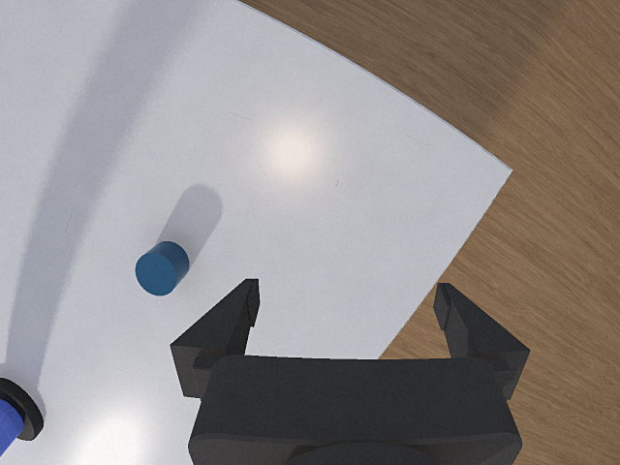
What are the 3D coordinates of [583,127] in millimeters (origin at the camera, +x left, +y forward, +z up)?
(-839, 1048, 326)

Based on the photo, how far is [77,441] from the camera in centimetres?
41.1

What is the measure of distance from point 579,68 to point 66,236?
133.2 cm

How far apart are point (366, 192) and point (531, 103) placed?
1.020m

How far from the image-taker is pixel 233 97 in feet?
0.945

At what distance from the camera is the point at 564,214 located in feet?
3.708

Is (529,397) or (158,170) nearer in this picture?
(158,170)

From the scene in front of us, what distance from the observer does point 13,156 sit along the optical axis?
313mm

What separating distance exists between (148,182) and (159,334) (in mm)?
138

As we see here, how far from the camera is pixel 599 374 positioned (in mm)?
1291

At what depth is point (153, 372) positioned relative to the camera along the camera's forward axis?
36.4cm

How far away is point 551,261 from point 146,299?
49.08 inches

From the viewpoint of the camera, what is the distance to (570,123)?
1.049 metres

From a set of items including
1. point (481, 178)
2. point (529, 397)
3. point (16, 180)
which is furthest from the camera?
point (529, 397)

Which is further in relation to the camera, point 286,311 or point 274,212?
point 286,311

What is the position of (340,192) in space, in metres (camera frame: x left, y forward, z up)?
(-0.022, 0.303, 0.030)

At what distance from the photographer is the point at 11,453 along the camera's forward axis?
445 mm

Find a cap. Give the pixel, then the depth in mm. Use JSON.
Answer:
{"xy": [162, 268], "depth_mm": 299}
